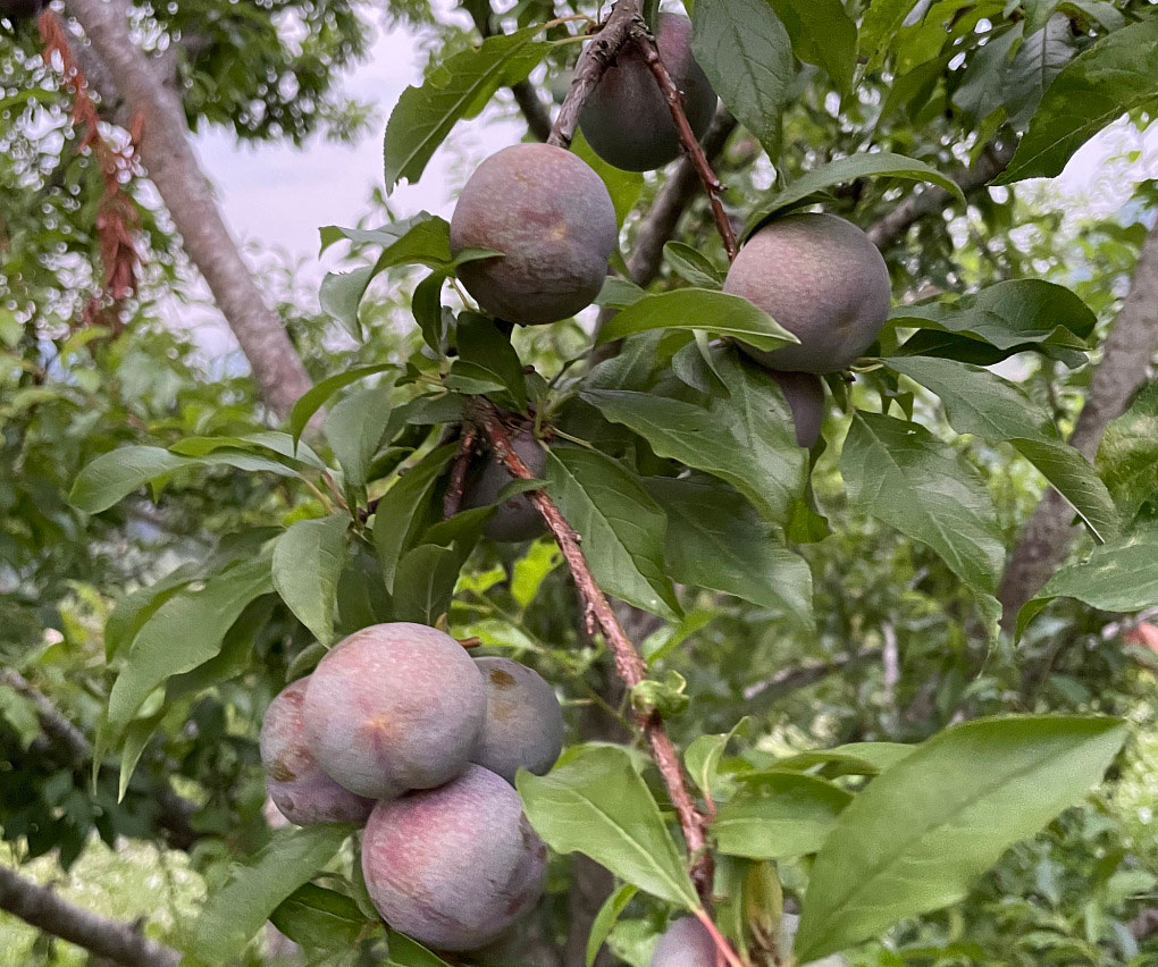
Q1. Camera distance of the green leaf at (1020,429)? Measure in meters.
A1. 0.325m

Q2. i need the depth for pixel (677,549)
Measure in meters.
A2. 0.332m

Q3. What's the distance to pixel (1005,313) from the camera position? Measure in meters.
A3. 0.360m

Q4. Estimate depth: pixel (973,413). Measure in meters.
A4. 0.330m

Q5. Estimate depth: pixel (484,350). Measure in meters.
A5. 0.346m

